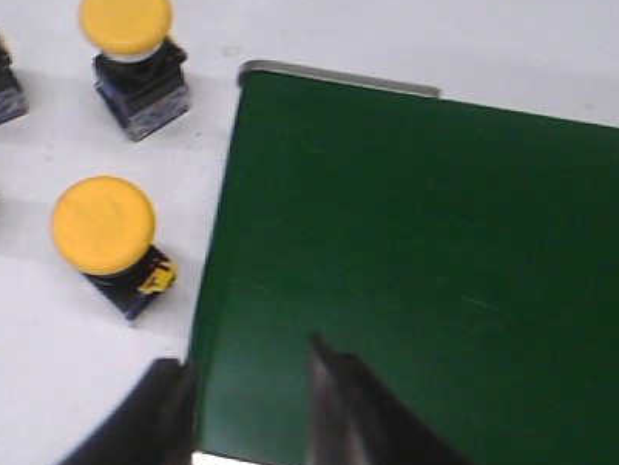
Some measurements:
In this photo, of the spot at (368,5) and the spot at (403,213), the more distant one is the spot at (368,5).
By my estimate, the spot at (513,221) is 0.289 m from the camera.
In this image, the depth of the spot at (241,238) is roughly 0.278 m.
By my estimate, the spot at (321,207) is 0.285 m from the camera.
Measured from the camera, the spot at (84,309) is 0.332 m away.
The spot at (223,50) is at a depth of 0.388 m.
